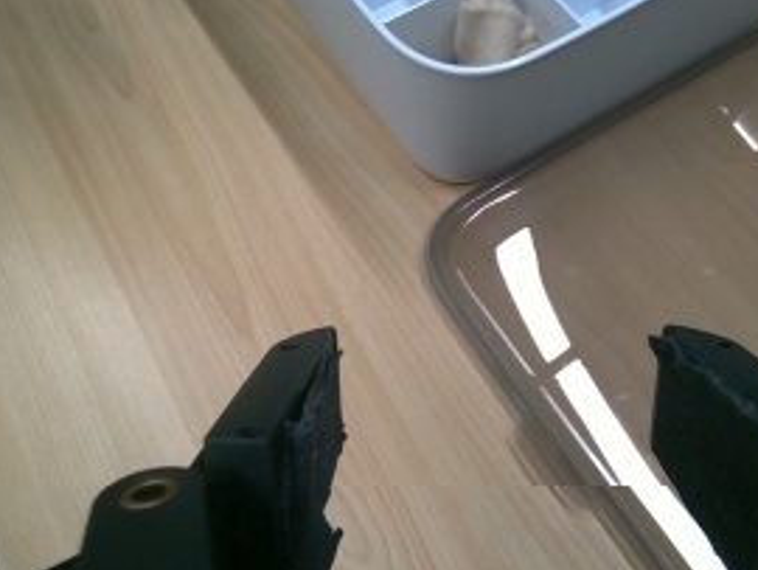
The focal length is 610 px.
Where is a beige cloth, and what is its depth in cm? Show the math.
Location: (492, 29)
Edges: (456, 28), (532, 28)
Size in the image = 532 - 456 = 76 px
Real size ~ 3.4 cm
Distance = focal length * real size / size in the image = 610 * 3.4 / 76 = 27.3 cm
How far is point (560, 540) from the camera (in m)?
0.230
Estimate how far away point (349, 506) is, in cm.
23.4
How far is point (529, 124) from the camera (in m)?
0.249
